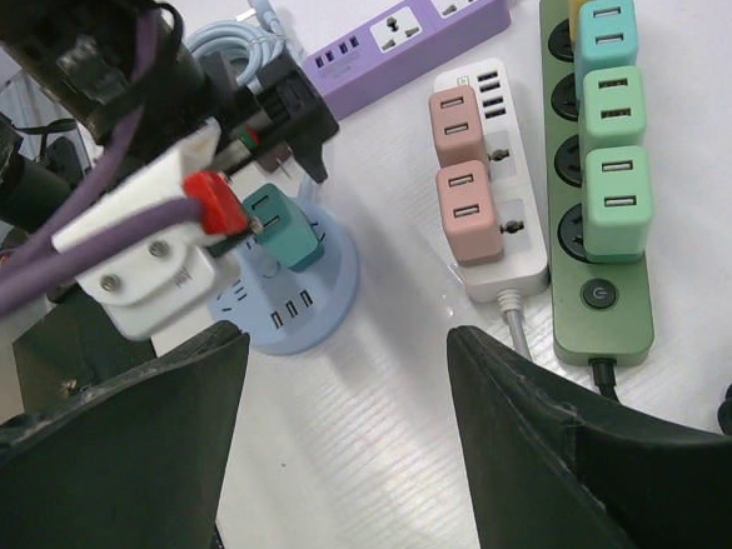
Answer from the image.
Prompt: What's the distance between the green strip seen at <587, 313> and the purple strip seen at <432, 19>? Answer in centimetres. Tell me briefly.
Response: Around 24.1 centimeters.

Prompt: Which one's nearer, the purple strip seen at <432, 19> or the plug seen at <284, 229>? Answer in a sentence.
Response: The plug is in front.

Prompt: Point <182, 173> is how far from the camera? Answer in centimetres. Tell me briefly.
Response: Depth: 14.6 centimeters.

Prompt: Could you check if the white strip seen at <507, 256> is closer to the camera than 50 centimeters?
Response: Yep

Prompt: How far from the camera would you say the hub seen at <319, 313> is? Answer in centimetres. Answer in a sentence.
Response: It's 30.4 centimeters away.

